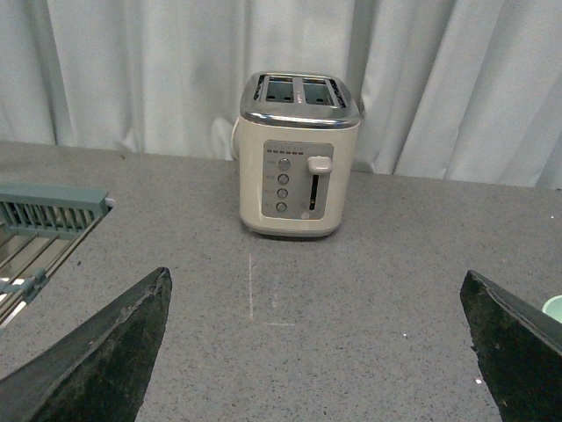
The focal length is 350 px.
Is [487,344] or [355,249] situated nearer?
[487,344]

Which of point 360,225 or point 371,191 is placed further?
point 371,191

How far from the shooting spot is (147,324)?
8.3cm

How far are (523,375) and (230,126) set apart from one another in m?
0.662

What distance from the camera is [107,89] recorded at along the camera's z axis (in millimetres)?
656

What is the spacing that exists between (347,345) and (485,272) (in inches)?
9.64

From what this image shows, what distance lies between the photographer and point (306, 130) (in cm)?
40.7

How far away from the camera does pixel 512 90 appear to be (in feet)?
1.954

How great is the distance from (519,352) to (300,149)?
1.182 feet

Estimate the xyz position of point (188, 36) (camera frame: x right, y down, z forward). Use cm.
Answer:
(-15.7, -30.6, 59.3)

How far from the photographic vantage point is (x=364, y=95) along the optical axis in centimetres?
61.0

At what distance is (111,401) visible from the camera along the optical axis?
0.236 feet

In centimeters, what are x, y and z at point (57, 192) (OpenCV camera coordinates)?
(-37.0, -4.0, 57.6)

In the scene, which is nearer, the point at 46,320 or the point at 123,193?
the point at 46,320

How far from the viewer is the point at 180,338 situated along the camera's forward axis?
359 millimetres

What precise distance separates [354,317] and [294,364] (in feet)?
0.305

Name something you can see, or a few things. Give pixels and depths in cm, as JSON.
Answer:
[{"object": "dish rack", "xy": [39, 225], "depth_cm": 59.8}, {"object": "green bowl", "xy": [554, 307], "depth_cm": 36.1}]

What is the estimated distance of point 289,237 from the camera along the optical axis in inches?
20.25
